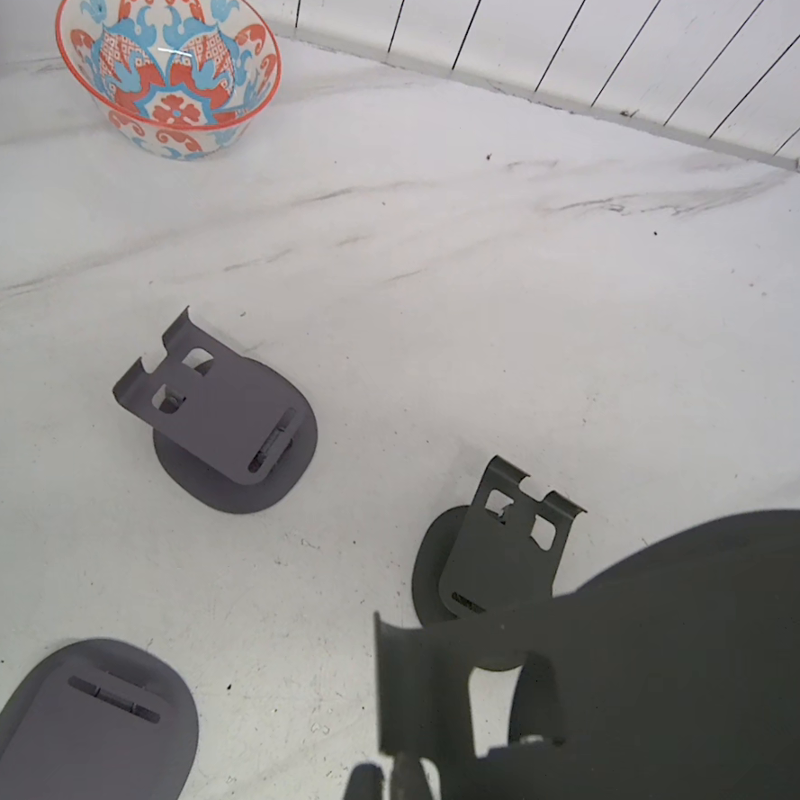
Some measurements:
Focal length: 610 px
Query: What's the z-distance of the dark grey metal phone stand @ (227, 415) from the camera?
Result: Approximately 309 mm.
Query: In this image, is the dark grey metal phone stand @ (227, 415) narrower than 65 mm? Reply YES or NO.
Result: NO.
